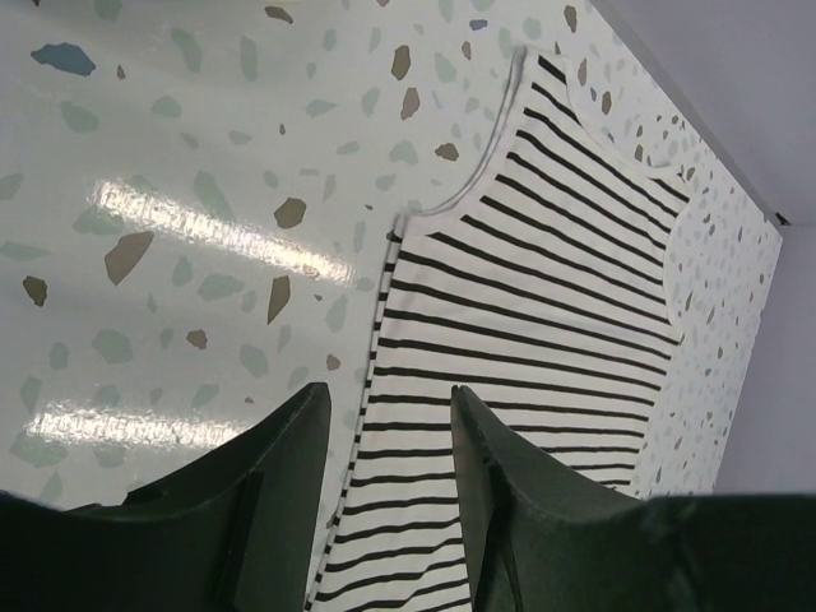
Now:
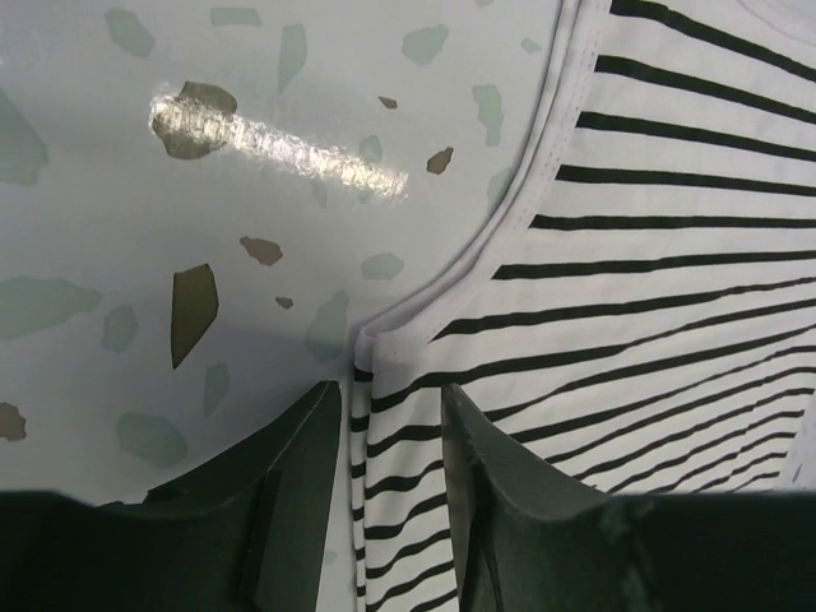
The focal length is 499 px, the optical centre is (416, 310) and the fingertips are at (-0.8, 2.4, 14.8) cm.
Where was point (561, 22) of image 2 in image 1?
[502, 111]
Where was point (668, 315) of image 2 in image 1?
[552, 288]
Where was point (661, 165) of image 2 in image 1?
[547, 196]
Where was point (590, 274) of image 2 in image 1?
[510, 242]
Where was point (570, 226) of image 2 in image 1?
[501, 209]
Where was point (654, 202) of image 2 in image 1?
[545, 215]
